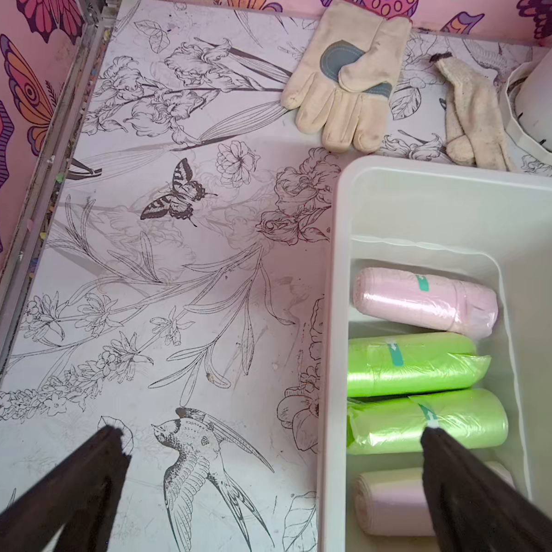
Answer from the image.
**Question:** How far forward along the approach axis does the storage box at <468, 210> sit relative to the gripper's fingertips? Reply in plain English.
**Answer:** The gripper's remaining advance to be level with the storage box at <468, 210> is 191 mm.

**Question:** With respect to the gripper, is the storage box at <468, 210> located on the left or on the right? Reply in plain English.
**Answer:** With the gripper as reference, the storage box at <468, 210> sits to the right.

